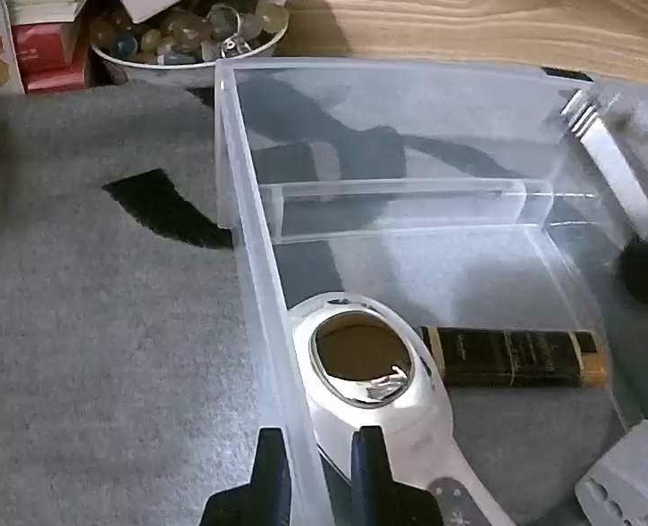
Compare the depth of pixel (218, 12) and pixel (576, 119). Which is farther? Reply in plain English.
The more distant is pixel (218, 12).
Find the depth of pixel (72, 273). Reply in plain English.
Its depth is about 7.8 inches.
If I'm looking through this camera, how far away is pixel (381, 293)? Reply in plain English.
Approximately 8.5 inches.
